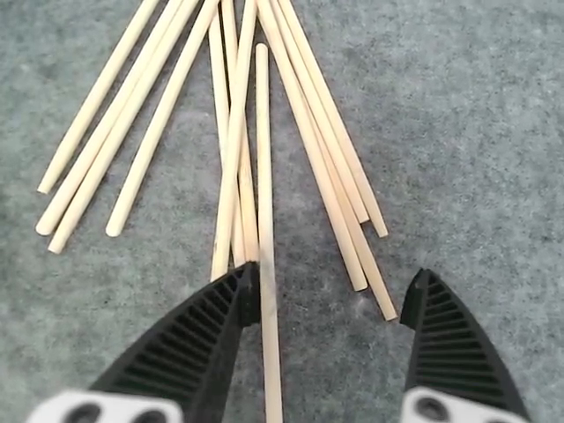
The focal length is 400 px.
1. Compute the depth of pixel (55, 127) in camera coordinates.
17.0 centimetres.
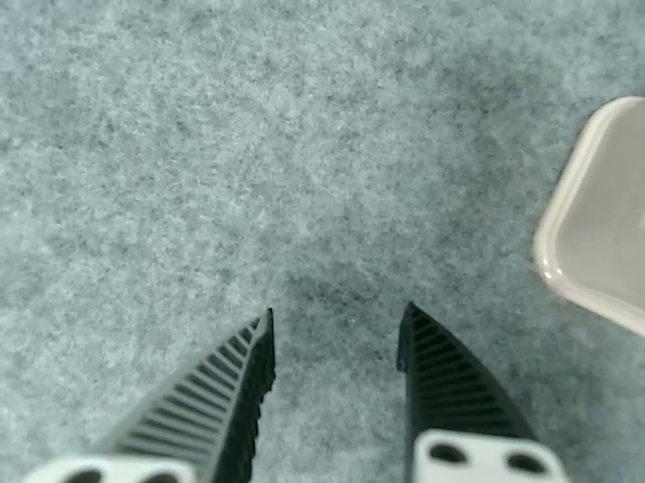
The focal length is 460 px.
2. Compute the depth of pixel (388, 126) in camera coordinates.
12.4 centimetres.
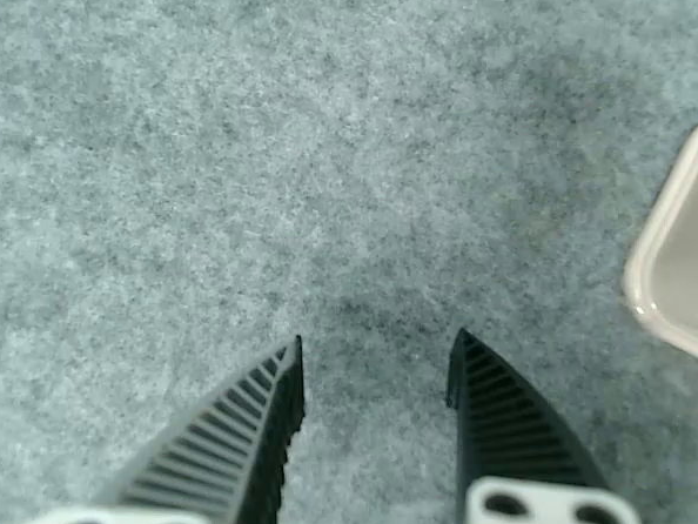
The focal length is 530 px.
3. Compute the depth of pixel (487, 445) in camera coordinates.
8.7 centimetres.
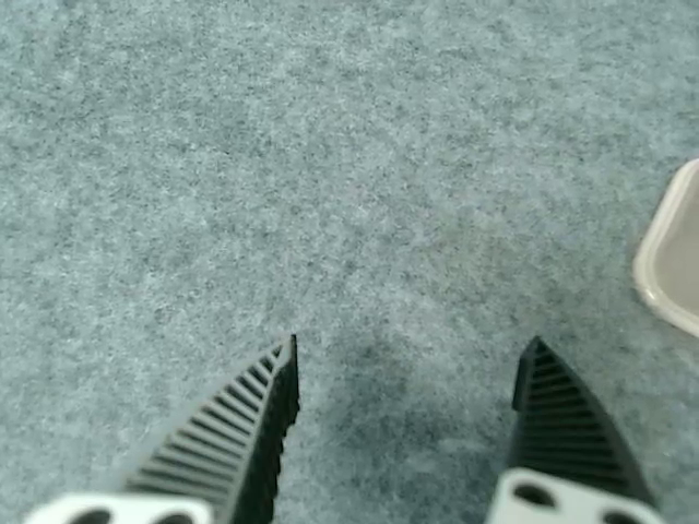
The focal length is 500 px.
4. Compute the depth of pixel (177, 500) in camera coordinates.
7.5 centimetres.
